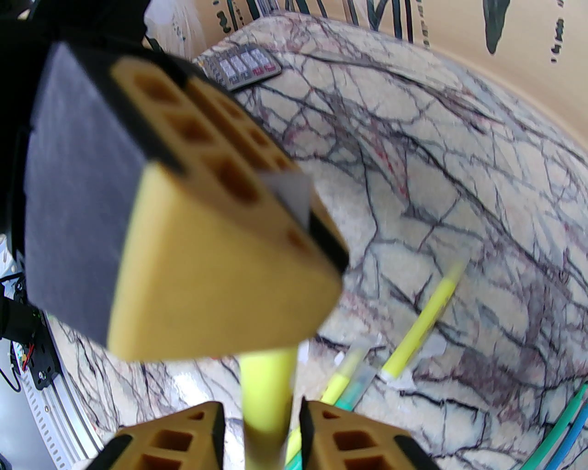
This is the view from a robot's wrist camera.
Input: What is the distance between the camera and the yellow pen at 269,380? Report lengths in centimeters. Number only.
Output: 7.5
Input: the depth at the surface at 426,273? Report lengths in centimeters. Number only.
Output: 24.2
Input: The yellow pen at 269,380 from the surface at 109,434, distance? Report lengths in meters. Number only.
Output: 0.313
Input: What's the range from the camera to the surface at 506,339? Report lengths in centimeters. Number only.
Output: 19.1
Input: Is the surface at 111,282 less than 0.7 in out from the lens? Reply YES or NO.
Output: NO
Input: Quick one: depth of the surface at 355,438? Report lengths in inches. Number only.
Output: 2.5
